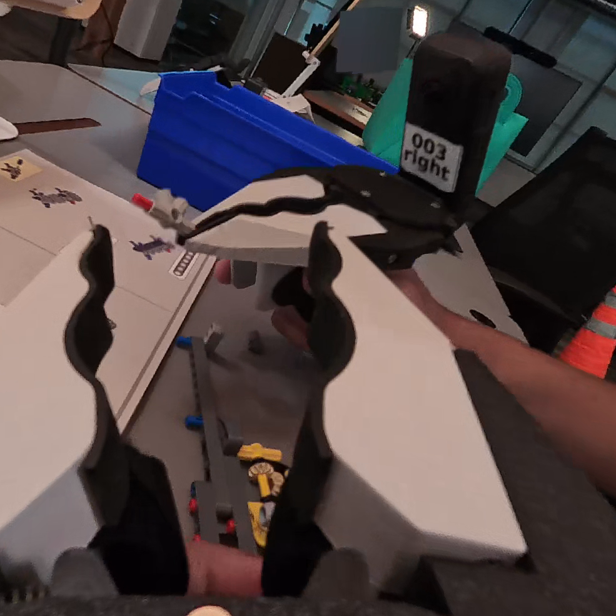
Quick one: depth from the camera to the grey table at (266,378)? 0.324 meters
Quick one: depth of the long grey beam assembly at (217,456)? 0.236 meters
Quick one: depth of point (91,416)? 0.074 meters
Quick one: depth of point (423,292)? 0.313 meters
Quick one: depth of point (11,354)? 0.082 meters
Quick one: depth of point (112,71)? 0.810 meters
